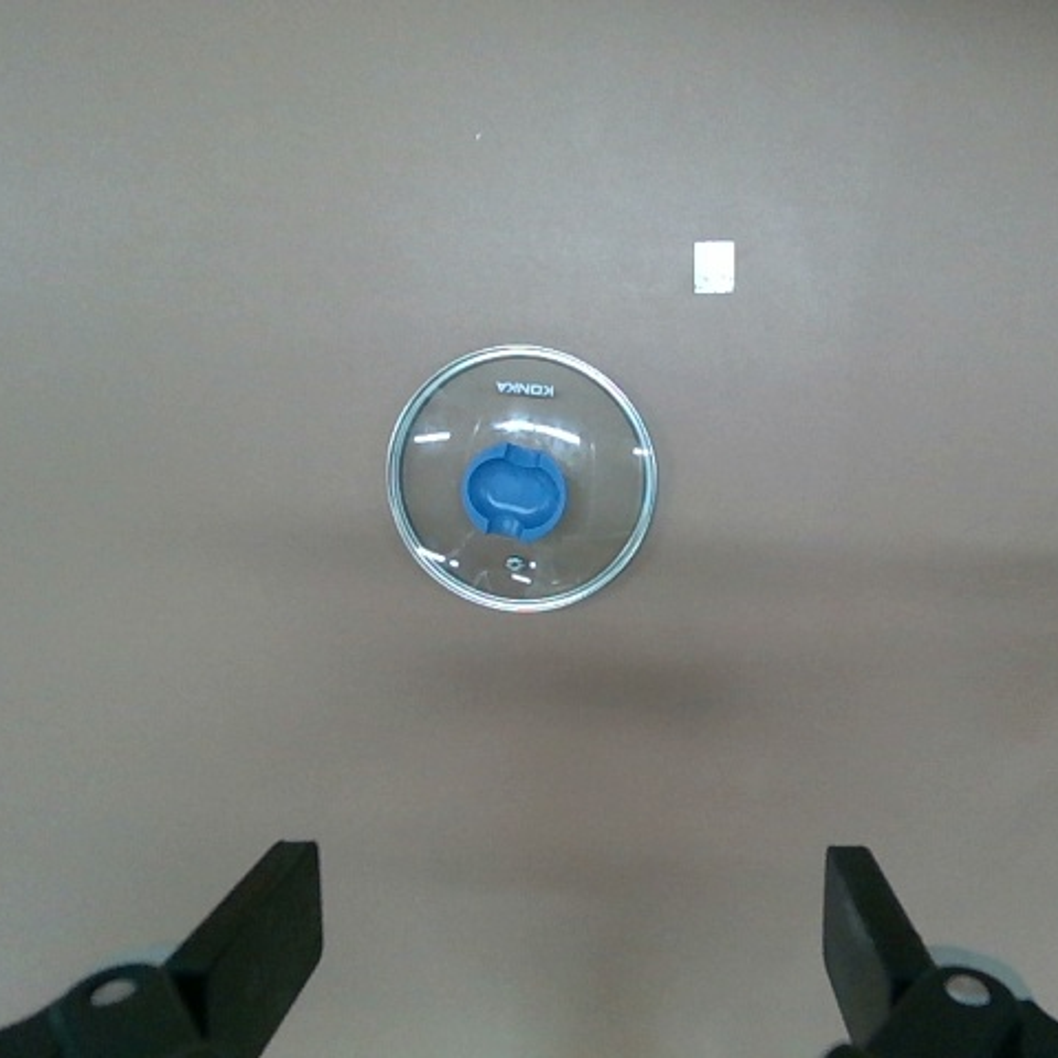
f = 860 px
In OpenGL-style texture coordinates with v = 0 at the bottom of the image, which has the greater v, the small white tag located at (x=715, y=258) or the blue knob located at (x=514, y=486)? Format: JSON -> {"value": "the small white tag"}
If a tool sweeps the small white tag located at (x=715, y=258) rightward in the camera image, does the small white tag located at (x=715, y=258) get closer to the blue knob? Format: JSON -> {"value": "no"}
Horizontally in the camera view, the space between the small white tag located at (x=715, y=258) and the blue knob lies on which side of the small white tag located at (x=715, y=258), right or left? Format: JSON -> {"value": "left"}
